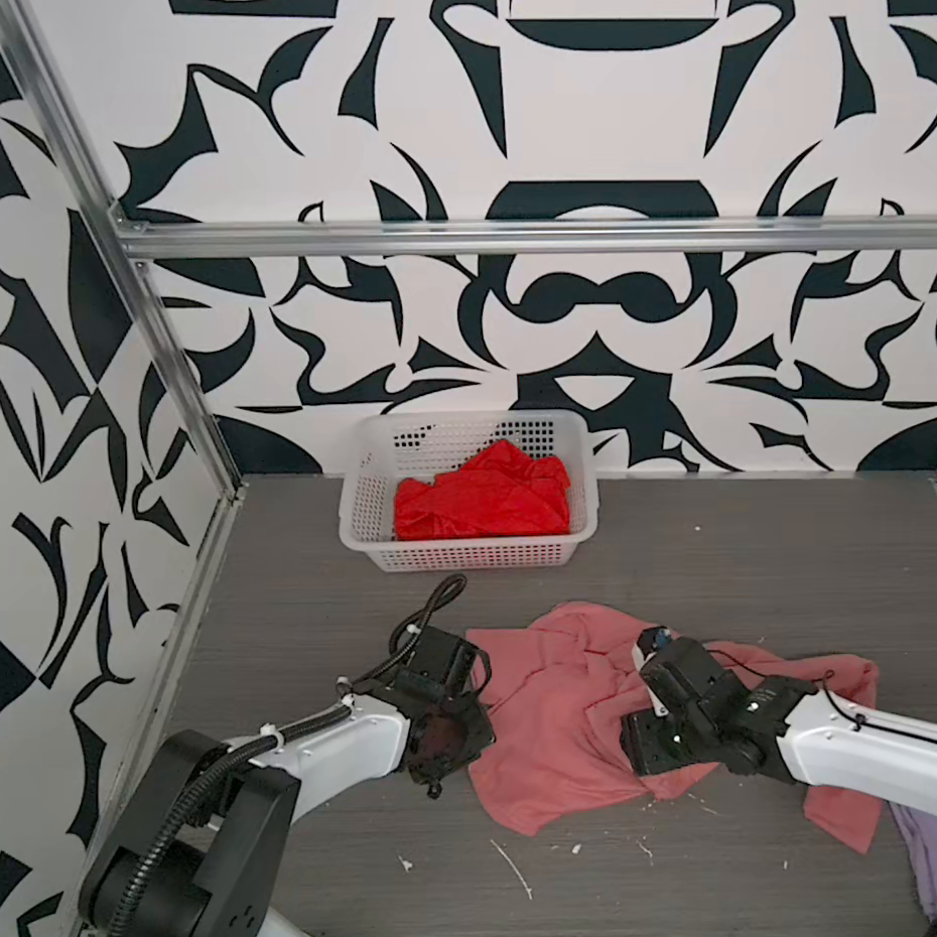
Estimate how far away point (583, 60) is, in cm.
81.8
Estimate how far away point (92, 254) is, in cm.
94.1
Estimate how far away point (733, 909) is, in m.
0.822
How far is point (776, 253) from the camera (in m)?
0.994
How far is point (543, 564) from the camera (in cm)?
109.4
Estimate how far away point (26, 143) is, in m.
0.828
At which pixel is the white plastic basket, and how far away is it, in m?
(422, 489), 1.188 m
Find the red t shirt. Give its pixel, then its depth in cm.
(504, 491), 113.9 cm
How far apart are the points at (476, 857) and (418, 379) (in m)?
0.675
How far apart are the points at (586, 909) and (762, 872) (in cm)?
20.0
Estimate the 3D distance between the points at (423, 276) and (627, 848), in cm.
76.3
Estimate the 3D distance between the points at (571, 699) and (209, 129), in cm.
78.8
